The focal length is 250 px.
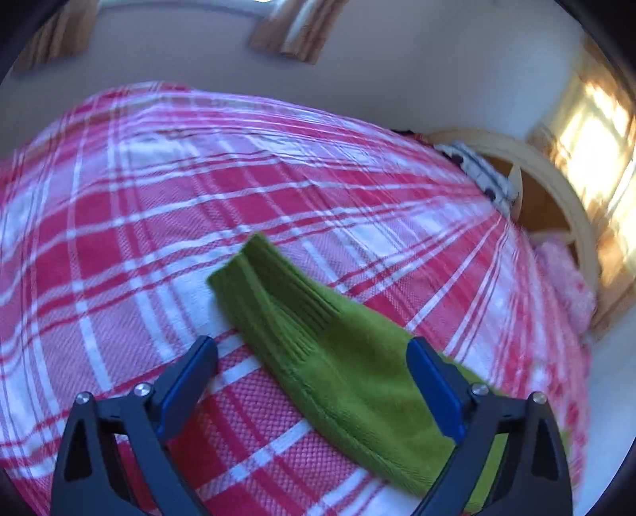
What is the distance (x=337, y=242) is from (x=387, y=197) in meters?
0.158

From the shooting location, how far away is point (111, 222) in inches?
4.58

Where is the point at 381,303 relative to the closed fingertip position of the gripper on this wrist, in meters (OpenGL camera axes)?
(0.052, 0.011, -0.044)

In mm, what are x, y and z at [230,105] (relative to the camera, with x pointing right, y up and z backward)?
(-129, 265, -308)

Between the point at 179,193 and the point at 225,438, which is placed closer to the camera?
the point at 225,438

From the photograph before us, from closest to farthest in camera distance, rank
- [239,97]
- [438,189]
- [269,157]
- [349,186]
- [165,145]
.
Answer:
[165,145] → [269,157] → [349,186] → [239,97] → [438,189]

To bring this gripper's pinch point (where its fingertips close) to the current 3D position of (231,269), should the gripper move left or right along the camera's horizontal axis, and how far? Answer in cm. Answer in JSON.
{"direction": "left", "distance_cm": 3.8}

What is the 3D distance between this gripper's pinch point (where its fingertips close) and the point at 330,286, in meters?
0.043

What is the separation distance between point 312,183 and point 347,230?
0.068m

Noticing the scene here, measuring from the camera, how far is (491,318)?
23.9cm

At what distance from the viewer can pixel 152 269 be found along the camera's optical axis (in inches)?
4.50

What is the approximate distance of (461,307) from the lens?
0.222 metres

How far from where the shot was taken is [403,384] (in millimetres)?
123

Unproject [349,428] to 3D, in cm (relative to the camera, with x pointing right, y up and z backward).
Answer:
(1.8, -7.6, -9.9)

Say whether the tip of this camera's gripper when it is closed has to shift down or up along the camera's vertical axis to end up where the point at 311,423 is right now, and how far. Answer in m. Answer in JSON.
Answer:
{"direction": "down", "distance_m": 0.039}

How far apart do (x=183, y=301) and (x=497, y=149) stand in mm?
1819

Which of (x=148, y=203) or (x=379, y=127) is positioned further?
(x=379, y=127)

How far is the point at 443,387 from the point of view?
0.238ft

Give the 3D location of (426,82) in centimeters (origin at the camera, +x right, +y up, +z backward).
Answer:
(88.3, 145.3, -129.8)

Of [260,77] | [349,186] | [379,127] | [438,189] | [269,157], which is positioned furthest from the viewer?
[260,77]

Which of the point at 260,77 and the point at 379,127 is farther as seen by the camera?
the point at 260,77

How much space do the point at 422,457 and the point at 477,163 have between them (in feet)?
4.843

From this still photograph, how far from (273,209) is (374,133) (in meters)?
0.562

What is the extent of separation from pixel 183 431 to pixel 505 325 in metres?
0.360

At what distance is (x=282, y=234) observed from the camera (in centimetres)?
17.4

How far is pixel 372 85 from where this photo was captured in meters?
1.320

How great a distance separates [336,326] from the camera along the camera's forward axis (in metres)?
0.124
